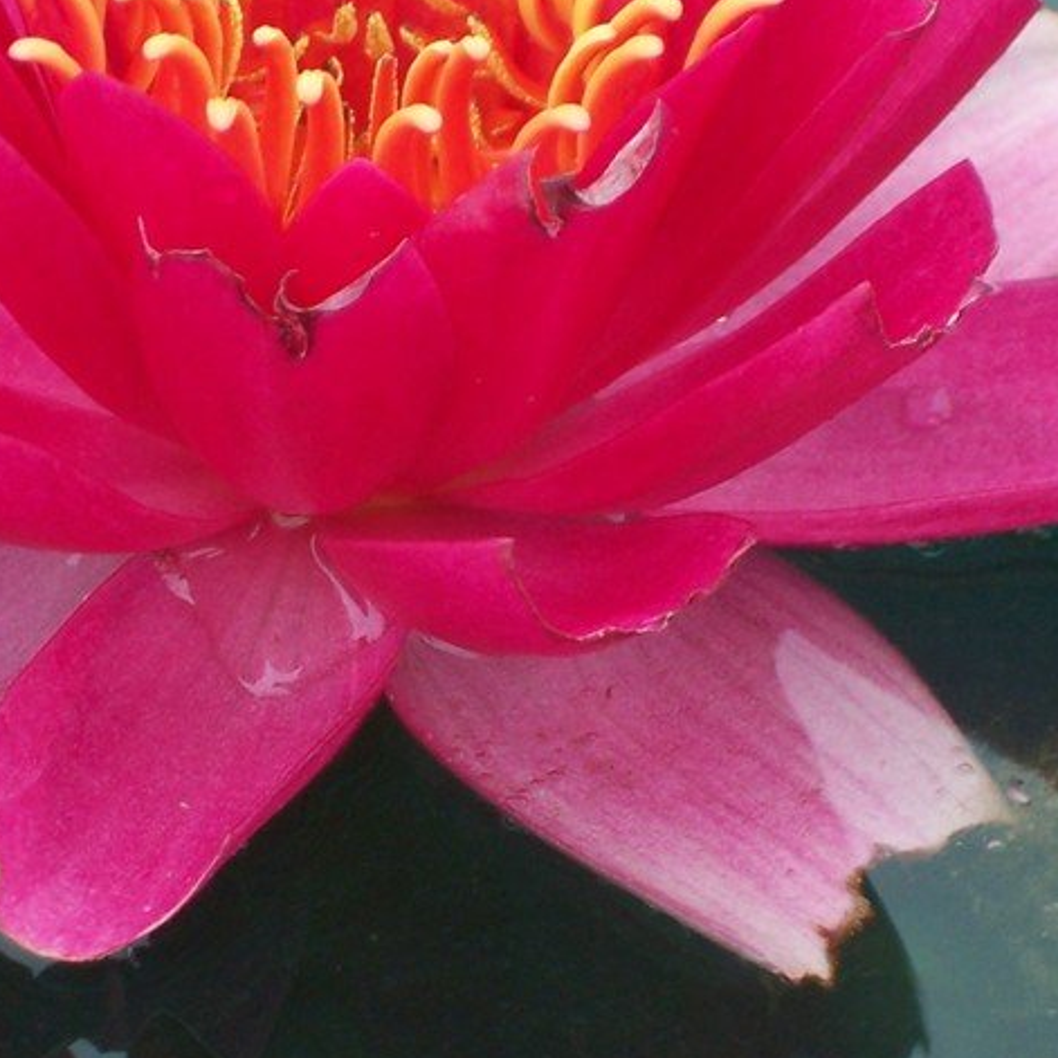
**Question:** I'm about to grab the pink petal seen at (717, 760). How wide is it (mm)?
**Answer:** 28 mm wide.

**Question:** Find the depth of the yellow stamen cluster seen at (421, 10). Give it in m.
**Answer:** Somewhere near 0.31 m.

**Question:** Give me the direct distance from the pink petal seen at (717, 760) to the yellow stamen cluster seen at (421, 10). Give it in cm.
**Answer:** It comes to 7 cm.

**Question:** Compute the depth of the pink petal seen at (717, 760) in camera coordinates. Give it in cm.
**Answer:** I'd estimate 29 cm.

